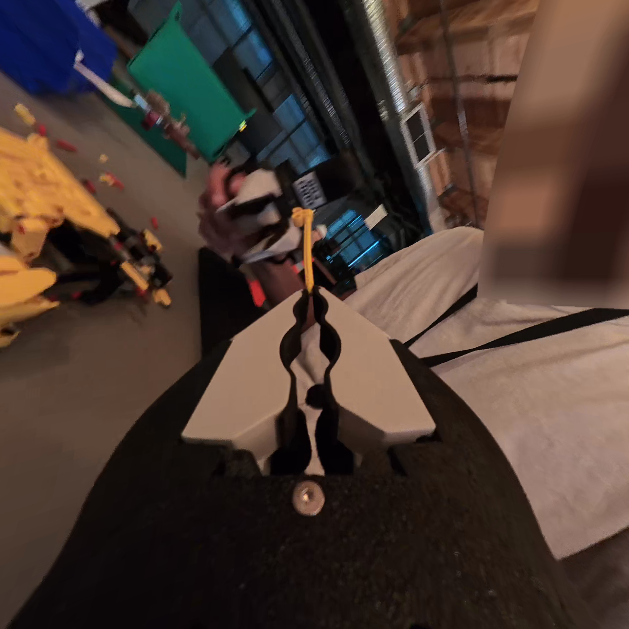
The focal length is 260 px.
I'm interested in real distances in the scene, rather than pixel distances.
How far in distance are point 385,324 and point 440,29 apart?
3863mm

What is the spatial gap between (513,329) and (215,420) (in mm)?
332

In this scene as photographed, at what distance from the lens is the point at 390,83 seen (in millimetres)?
3092

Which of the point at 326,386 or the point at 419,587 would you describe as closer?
the point at 419,587

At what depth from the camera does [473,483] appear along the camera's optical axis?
0.056 metres

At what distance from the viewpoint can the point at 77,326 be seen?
17.8 cm

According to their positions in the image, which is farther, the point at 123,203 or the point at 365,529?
the point at 123,203

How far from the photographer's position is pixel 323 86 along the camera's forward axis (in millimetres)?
4425

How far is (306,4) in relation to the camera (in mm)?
3724

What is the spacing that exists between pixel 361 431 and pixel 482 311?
31.7 centimetres

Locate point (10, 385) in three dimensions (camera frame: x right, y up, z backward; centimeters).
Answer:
(-15.0, -3.5, -13.1)

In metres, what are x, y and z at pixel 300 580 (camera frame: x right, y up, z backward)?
(-0.002, -0.041, -0.040)

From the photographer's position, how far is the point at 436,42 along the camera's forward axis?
2813mm

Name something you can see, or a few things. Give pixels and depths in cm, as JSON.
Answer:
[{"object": "thin yellow plastic axle", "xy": [308, 252], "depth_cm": 14.8}]

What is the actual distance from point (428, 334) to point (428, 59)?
455.2 centimetres

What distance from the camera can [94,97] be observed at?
1.664 feet

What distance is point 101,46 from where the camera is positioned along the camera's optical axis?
1.440ft
